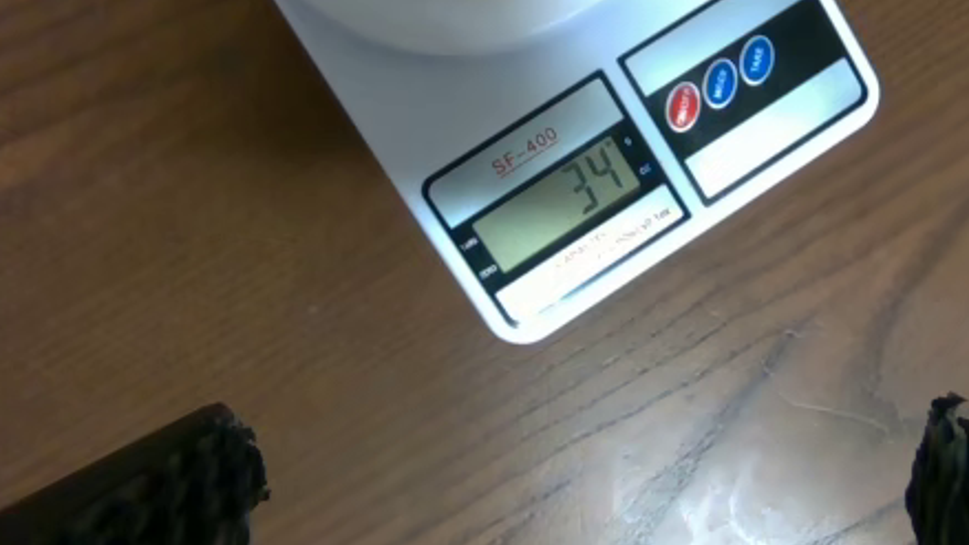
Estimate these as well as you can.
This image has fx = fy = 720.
3 centimetres of clearance, enough for the display at (533, 219)? Return a boolean.
True
How far does the display at (533, 219) extend at its longest?
5 centimetres
Estimate the camera's range to the display at (533, 219).
22 centimetres
